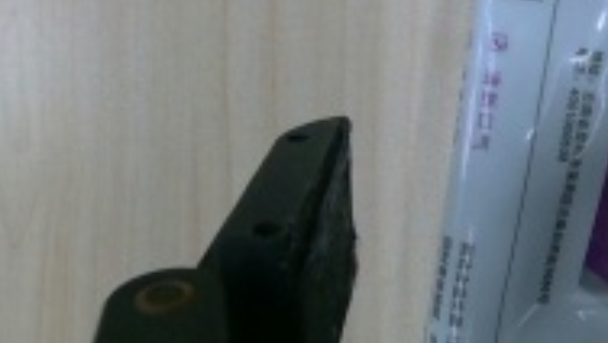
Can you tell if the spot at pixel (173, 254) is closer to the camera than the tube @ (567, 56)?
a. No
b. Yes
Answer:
a
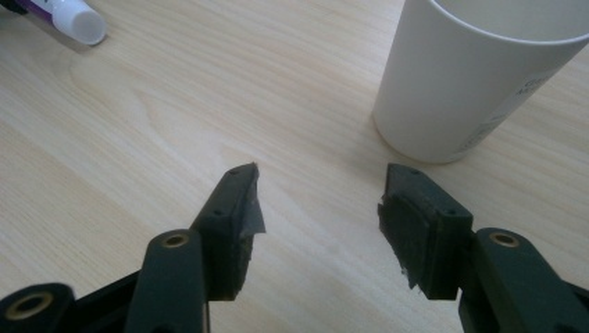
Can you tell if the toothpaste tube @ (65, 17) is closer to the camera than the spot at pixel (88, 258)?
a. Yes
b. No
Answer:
b
